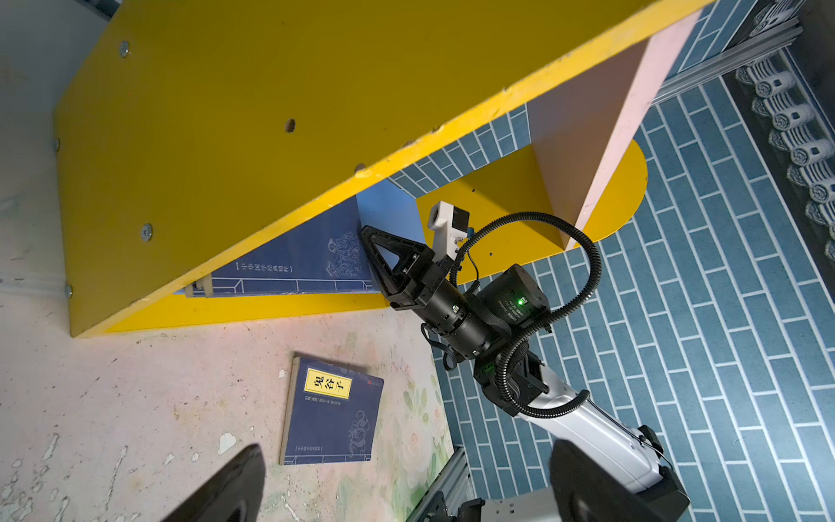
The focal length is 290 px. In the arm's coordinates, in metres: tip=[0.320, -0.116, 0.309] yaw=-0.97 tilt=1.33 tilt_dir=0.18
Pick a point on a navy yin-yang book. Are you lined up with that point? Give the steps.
Navy yin-yang book: pixel (335, 396)
Spot straight below the gripper: (56, 490)
Error right in the picture ≈ 0.262 m
Error up in the picture ≈ 0.128 m
Picture right, in the arm's axes = (cos(yaw), sin(yaw)) = (cos(-0.97), sin(-0.97)) = (0.565, -0.825)
Picture up, in the arm's axes = (-sin(yaw), cos(yaw)) = (0.825, 0.565)
Move = error right * picture right + error up * picture up = 0.262 * (0.565, -0.825) + 0.128 * (0.825, 0.565) = (0.254, -0.144) m
Target = tip + move = (0.320, -0.116) + (0.254, -0.144) = (0.574, -0.260) m
Distance to move = sqrt(0.254^2 + (-0.144)^2) = 0.292 m
Lined up (within 0.02 m)? 0.292 >= 0.02, so no
